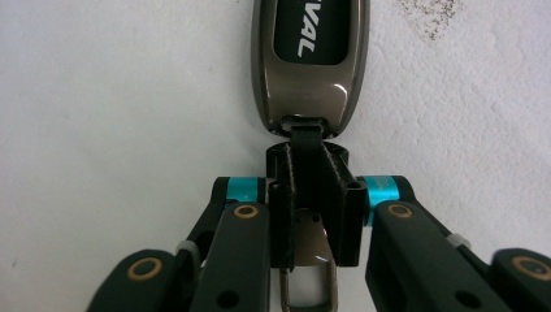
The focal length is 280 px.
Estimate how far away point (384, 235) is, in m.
0.064
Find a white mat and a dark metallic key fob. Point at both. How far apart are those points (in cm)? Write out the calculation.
White mat: at (98, 98), depth ~ 11.1 cm
Dark metallic key fob: at (311, 59), depth ~ 8.7 cm
Difference across the image ~ 8.2 cm
Depth difference = 11.1 - 8.7 = 2.4 cm
Total distance = sqrt(difference across the image**2 + depth difference**2) = sqrt(8.2**2 + 2.4**2) = 8.5 cm
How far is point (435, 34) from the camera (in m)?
0.114
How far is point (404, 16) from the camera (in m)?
0.114
